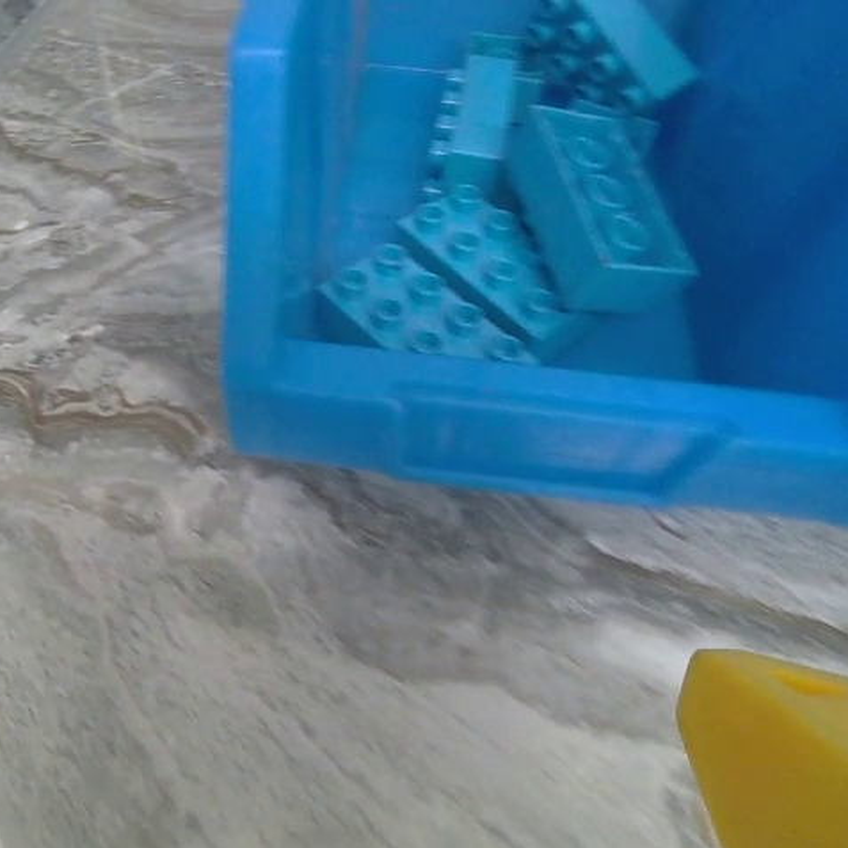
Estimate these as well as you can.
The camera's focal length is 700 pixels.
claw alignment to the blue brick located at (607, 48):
4 inches right, 3 inches up
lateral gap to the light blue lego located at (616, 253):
3 inches right
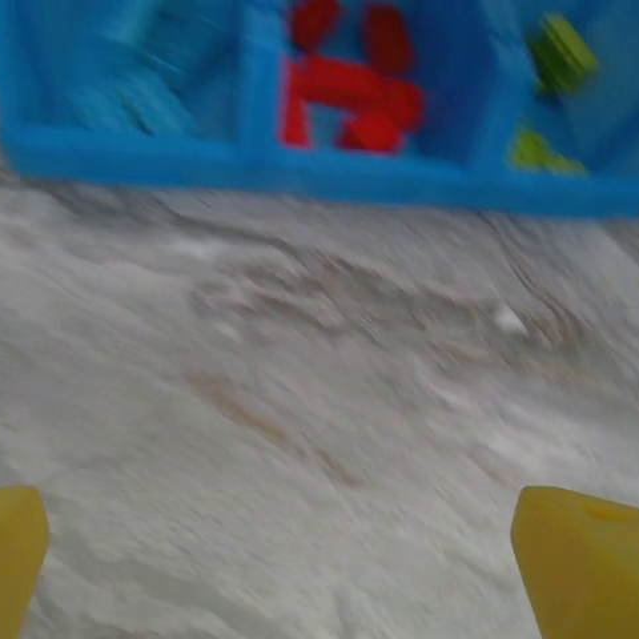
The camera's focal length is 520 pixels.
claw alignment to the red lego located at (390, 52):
4 inches right, 3 inches up
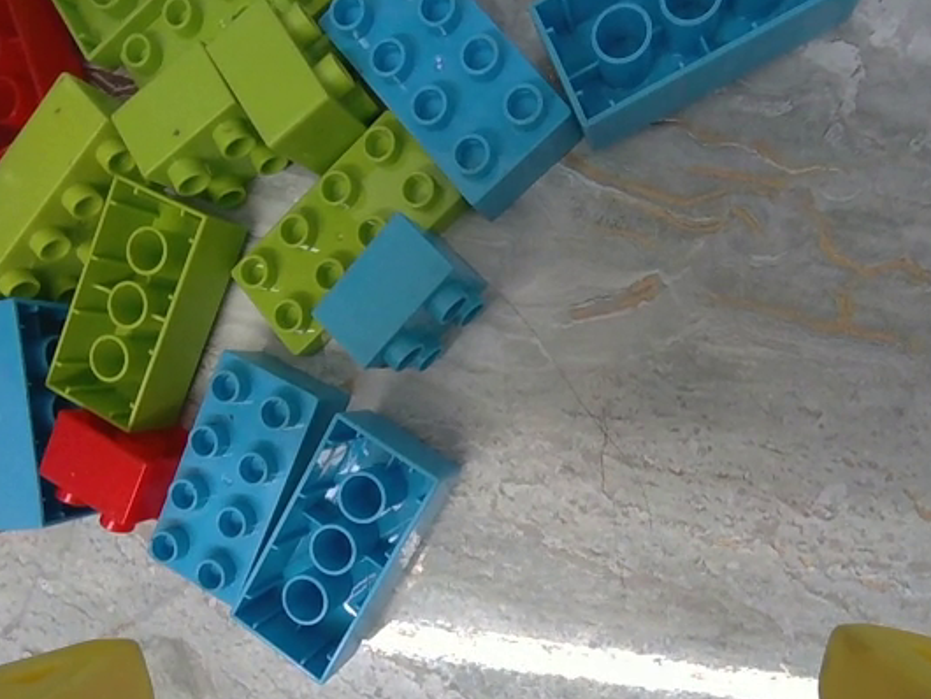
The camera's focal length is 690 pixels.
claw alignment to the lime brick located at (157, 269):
3 inches left, 1 inch up
